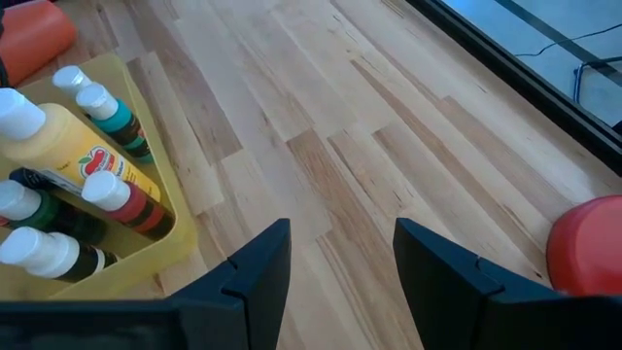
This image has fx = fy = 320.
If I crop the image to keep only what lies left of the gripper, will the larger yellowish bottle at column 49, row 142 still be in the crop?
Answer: yes
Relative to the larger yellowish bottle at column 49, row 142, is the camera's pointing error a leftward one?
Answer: no
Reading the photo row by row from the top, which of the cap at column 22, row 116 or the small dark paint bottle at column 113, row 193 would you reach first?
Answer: the cap
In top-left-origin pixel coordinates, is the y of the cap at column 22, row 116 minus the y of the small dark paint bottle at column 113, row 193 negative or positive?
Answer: negative
